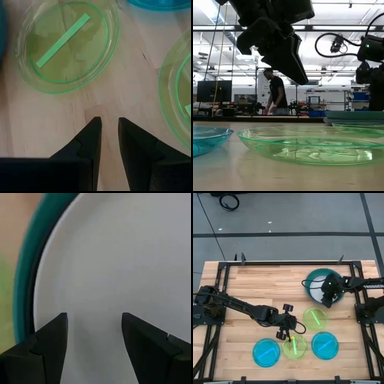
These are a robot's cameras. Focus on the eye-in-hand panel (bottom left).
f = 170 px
<question>Side offset from my fingertips to the white plate at column 125, row 256? A rough figure will do. Tell me briefly.</question>
<answer>2 cm to the right, approximately.</answer>
<question>Determine if the end effector, advanced 4 cm along its pointing direction, would still be short of the white plate at column 125, row 256. Answer yes or no.</question>
<answer>no</answer>
